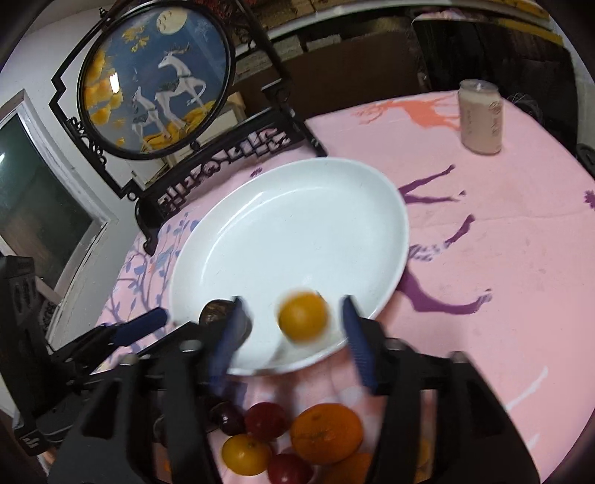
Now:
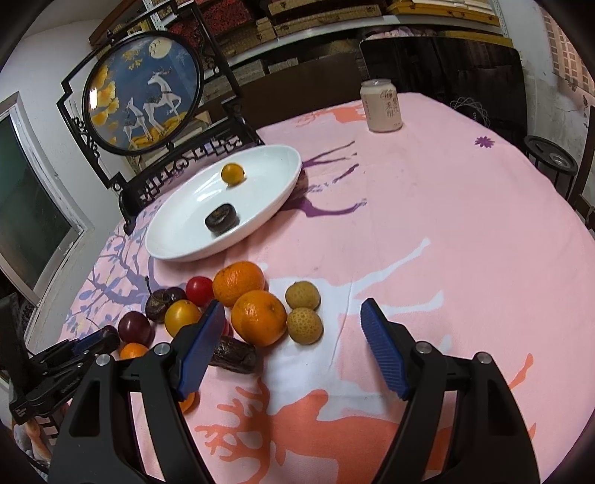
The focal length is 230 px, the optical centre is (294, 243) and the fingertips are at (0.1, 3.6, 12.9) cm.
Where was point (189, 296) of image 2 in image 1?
[250, 428]
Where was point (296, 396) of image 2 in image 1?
out of view
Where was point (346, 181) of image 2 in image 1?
[462, 248]
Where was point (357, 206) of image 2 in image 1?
[481, 302]
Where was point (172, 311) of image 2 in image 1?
[230, 450]
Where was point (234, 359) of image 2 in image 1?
out of view
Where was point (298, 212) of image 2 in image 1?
[401, 297]
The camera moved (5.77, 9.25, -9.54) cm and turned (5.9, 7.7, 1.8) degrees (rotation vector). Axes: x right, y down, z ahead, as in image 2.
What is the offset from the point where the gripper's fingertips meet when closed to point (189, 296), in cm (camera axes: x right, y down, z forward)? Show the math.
In image 1: (250, 428)
Lens distortion: too large to triangulate
Estimated depth ≈ 19.3 cm
Right of the camera ≈ -9.7 cm
Down from the camera ≈ 4.9 cm
Offset = (right, down, depth) − fingertips = (-9.7, 4.9, 19.3) − (0.1, 3.6, 12.9) = (-9.8, 1.3, 6.4) cm
Between the fingers? no
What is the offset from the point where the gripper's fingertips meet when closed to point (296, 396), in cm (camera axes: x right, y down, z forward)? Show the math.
In image 1: out of view, so can't triangulate
Estimated depth ≈ 12.6 cm
Right of the camera ≈ 0.1 cm
Down from the camera ≈ 10.0 cm
Offset = (right, down, depth) − fingertips = (0.1, 10.0, 12.6) − (0.1, 3.6, 12.9) = (0.0, 6.4, -0.3) cm
Between the fingers? no
